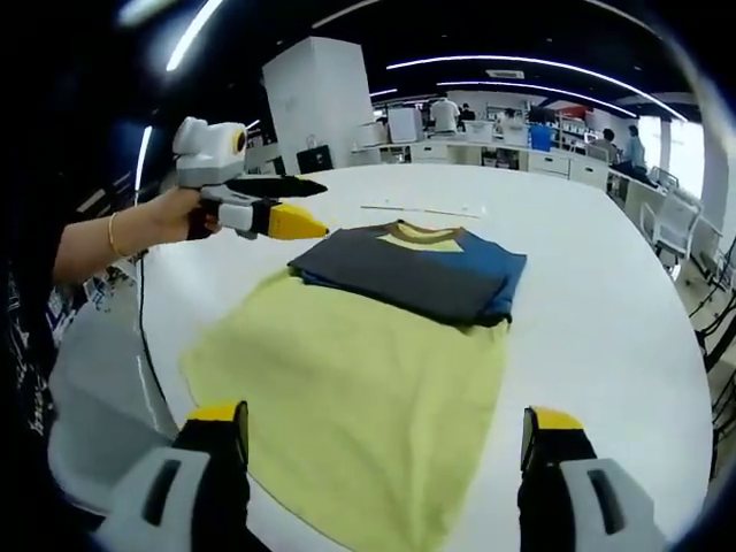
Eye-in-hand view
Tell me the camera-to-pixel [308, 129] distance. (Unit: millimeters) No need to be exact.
I'd say 2519 millimetres.
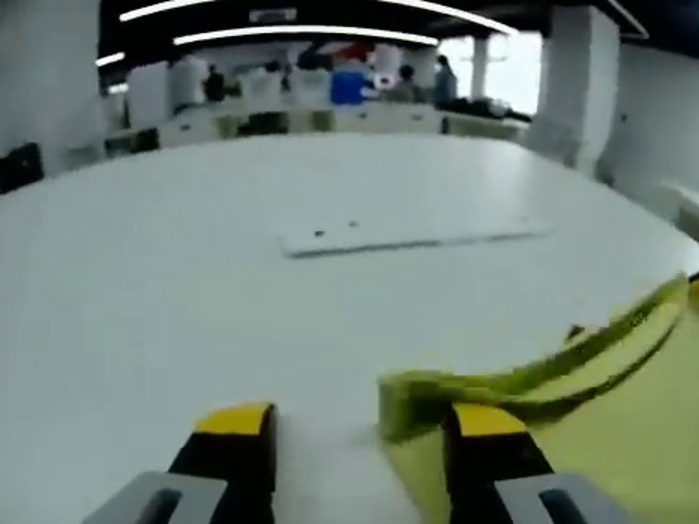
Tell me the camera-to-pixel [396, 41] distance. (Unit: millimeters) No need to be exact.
I'd say 5088 millimetres.
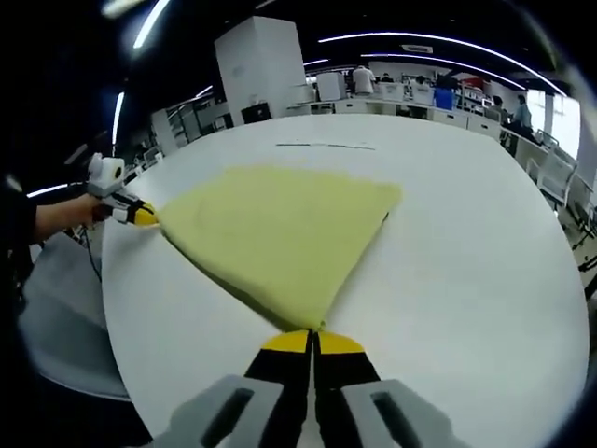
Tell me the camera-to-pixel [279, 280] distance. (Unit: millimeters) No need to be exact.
I'd say 158 millimetres.
